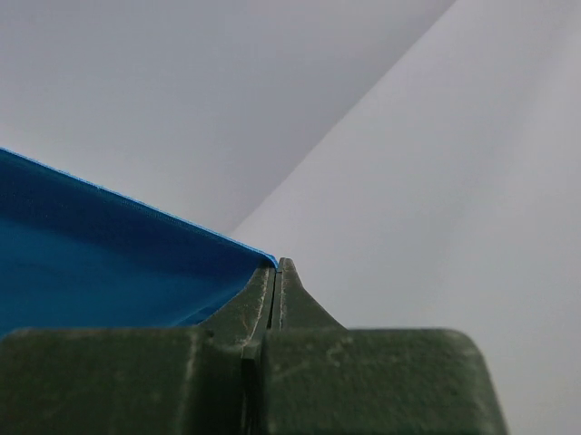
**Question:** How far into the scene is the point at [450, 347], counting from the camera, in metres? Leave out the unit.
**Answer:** 0.03

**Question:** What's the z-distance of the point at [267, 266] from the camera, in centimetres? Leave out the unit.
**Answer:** 13

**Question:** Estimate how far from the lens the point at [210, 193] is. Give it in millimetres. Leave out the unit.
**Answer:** 852

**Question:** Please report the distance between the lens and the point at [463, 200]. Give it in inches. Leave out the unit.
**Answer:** 19

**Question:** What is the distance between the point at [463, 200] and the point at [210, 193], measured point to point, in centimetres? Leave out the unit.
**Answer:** 57

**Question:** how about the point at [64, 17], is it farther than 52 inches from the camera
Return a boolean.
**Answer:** false

